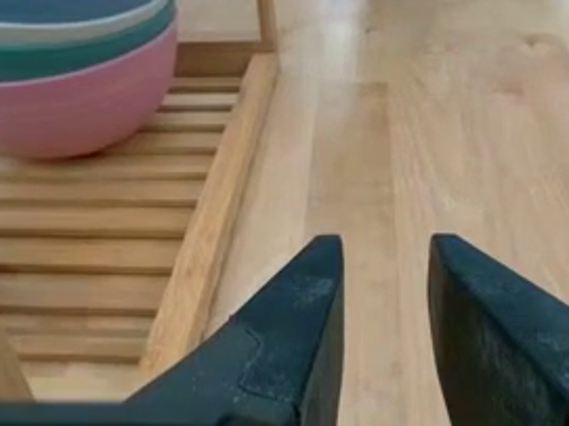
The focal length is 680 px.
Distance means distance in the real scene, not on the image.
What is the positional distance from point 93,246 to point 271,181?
0.104 meters

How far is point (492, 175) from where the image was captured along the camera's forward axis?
37.8 cm

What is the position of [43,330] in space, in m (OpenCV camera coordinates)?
(-0.107, 0.052, 0.316)

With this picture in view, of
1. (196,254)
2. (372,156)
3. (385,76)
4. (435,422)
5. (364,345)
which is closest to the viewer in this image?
(435,422)

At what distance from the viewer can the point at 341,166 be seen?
1.311ft

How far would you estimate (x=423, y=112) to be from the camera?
440 millimetres

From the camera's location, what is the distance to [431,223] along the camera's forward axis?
350 millimetres

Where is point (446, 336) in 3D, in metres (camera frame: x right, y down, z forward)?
(0.022, 0.017, 0.093)

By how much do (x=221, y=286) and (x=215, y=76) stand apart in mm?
223

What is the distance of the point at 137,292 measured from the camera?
0.328m

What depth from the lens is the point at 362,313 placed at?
1.009 feet

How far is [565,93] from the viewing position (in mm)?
443

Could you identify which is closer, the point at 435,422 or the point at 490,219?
the point at 435,422

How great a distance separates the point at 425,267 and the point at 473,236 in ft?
0.113

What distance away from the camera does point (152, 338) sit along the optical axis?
29.0 cm

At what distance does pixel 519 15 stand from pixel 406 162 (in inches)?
9.59

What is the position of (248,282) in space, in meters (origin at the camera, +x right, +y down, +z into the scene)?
(-0.016, 0.032, 0.330)

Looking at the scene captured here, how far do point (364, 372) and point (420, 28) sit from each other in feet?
1.149

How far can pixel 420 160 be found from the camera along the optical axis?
39.6cm

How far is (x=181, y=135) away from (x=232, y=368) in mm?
380

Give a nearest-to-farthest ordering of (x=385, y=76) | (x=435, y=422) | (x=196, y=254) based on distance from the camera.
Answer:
(x=435, y=422), (x=196, y=254), (x=385, y=76)

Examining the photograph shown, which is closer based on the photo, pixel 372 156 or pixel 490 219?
pixel 490 219

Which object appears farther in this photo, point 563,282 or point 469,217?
point 469,217
